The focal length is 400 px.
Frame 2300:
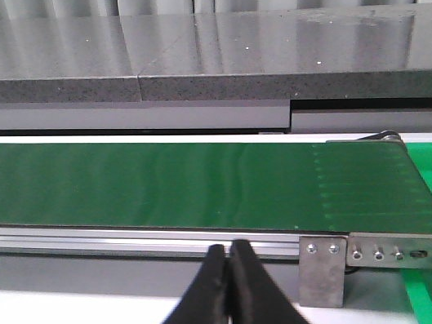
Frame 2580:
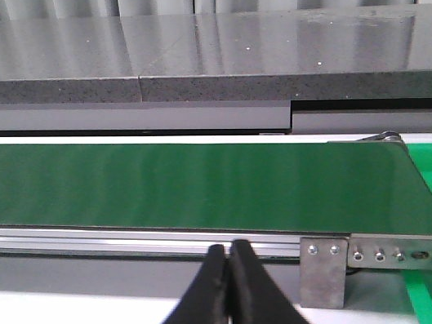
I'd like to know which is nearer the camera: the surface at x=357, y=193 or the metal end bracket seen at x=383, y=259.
The metal end bracket seen at x=383, y=259
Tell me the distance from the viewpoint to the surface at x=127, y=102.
60.2 centimeters
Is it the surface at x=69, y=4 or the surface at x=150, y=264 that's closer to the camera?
The surface at x=150, y=264
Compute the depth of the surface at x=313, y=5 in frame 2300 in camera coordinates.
106.1 centimeters
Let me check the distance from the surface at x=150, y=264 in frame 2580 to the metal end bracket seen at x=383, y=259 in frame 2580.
20.8 centimeters
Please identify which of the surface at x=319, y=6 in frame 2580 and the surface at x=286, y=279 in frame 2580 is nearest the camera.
The surface at x=286, y=279 in frame 2580
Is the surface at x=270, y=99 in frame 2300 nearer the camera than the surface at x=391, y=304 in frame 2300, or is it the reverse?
The surface at x=391, y=304 in frame 2300
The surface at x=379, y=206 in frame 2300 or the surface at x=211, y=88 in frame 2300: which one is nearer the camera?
The surface at x=379, y=206 in frame 2300
